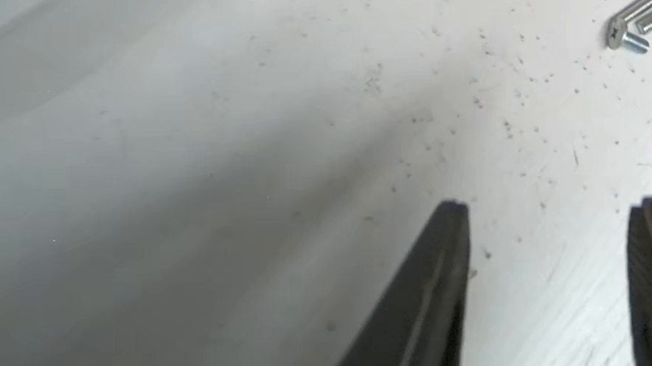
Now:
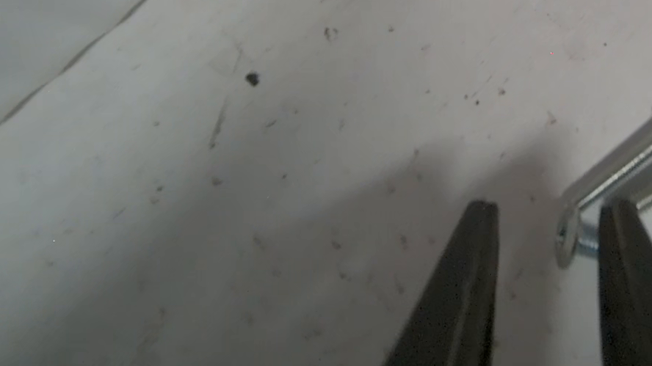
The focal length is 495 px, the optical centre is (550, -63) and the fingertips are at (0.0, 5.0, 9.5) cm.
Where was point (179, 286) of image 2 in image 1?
[388, 52]
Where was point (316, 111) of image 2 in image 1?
out of view
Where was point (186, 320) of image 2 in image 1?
[395, 70]
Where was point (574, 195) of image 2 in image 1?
[618, 17]
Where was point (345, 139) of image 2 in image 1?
out of view
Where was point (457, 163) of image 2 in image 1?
out of view
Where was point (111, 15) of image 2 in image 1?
out of view
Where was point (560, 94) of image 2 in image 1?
out of view
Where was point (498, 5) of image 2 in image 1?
out of view
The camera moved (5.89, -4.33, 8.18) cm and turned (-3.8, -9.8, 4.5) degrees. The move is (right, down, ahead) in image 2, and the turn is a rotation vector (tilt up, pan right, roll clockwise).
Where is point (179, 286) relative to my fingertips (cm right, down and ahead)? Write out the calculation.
In image 1: (388, 52)
Lens distortion: small
Without the rotation = (388, 52) rotated by (3.8, 9.8, -4.5) degrees = (487, 23)
Parallax in x = 487 − 179 = 308 px
Pixels from centre = 487 − 550 = -63 px
Depth = (focal length × move right − pixels from centre × move ahead) / parallax = (495 × 5.89 − (-63) × 8.18) / 308 = (2915.55 − (-515.34)) / 308 = 3430.89 / 308 = 11.1 cm
Right of the camera ≈ -8.3 cm
Down from the camera ≈ 7.3 cm
Offset = (right, down, depth) − fingertips = (-8.3, 7.3, 11.1) − (0.0, 5.0, 9.5) = (-8.3, 2.3, 1.6) cm
Between the fingers? no
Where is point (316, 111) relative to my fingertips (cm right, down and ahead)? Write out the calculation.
In image 1: out of view, so can't triangulate
Depth by eye ≈ 12.5 cm
Right of the camera ≈ -5.9 cm
Down from the camera ≈ 4.1 cm
Offset = (right, down, depth) − fingertips = (-5.9, 4.1, 12.5) − (0.0, 5.0, 9.5) = (-5.9, -0.9, 3.0) cm
Between the fingers? no
